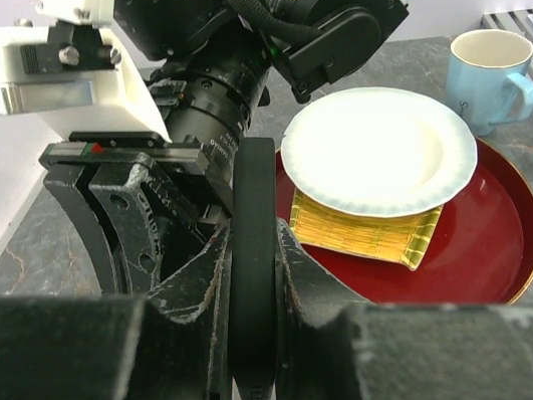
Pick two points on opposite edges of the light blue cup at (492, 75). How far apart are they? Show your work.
Real span ~ 11.8 cm
Edges: (492, 29), (492, 130)
Span in the image = 130 - 29 = 101 px
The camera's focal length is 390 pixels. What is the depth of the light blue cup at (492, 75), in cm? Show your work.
Distance = focal length * real span / span in the image = 390 * 11.8 / 101 = 45.6 cm
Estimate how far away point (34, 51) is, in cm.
11.6
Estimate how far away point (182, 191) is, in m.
0.175
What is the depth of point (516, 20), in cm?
66.1
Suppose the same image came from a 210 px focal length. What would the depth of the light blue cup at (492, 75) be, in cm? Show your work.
Distance = focal length * real span / span in the image = 210 * 11.8 / 101 = 24.5 cm
